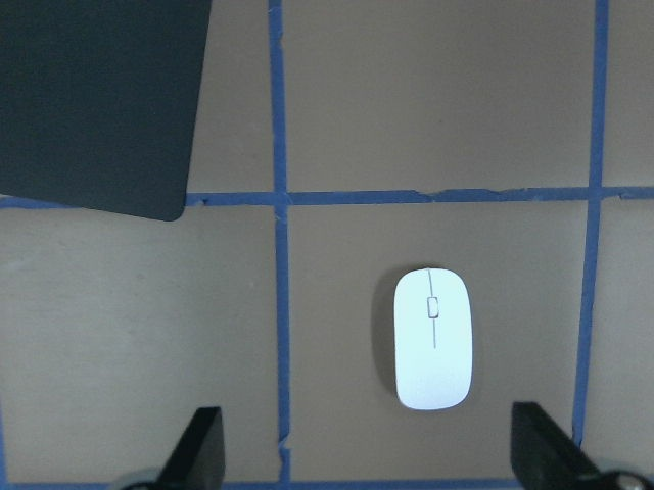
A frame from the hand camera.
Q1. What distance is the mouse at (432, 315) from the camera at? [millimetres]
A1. 353 millimetres.

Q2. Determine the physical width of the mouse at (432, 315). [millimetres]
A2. 57 millimetres.

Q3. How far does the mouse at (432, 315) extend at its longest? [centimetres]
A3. 10.9 centimetres.

